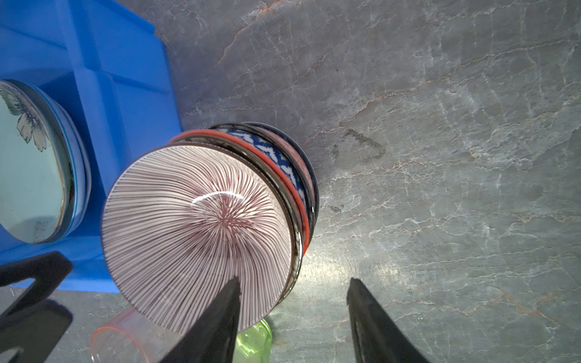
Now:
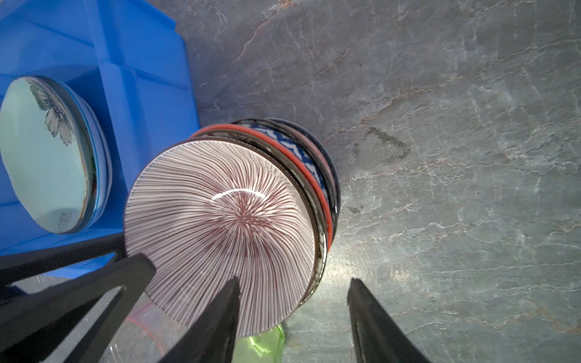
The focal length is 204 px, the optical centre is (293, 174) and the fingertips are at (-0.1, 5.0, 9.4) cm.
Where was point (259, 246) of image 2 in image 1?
[242, 247]
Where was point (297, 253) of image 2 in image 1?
[277, 252]
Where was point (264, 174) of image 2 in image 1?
[243, 177]
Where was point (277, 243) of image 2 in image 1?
[258, 244]
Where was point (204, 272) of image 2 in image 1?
[186, 275]
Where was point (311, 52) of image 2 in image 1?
[290, 57]
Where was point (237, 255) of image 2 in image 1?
[219, 256]
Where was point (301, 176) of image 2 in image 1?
[276, 178]
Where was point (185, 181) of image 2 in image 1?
[165, 186]
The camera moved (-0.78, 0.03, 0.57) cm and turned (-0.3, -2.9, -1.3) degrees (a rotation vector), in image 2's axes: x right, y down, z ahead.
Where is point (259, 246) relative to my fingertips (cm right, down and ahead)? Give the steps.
Match in image 1: (242, 247)
Lens distortion: small
Without the rotation = (242, 247) rotated by (0.3, 2.9, 1.3) degrees = (251, 244)
Shift in x = 251 - 259 = -8 px, too small to triangulate
Depth ~ 13.7 cm
Right of the camera ~ -2.3 cm
Down from the camera ~ 4.5 cm
From the fingertips = (right, down, depth) - fingertips = (-2.3, 4.5, 13.7) - (-0.1, 5.0, 9.4) = (-2.2, -0.5, 4.3) cm
Would the fingertips close on that exact spot? no
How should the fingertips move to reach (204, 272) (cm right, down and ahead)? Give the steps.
Match in image 1: (186, 275)
Lens distortion: small
Without the rotation = (186, 275) rotated by (0.3, 2.9, 1.3) degrees = (197, 269)
Shift in x = 197 - 204 = -7 px, too small to triangulate
Depth ~ 14.1 cm
Right of the camera ~ -6.2 cm
Down from the camera ~ 6.4 cm
From the fingertips = (right, down, depth) - fingertips = (-6.2, 6.4, 14.1) - (-0.1, 5.0, 9.4) = (-6.1, 1.4, 4.7) cm
Would the fingertips close on that exact spot? no
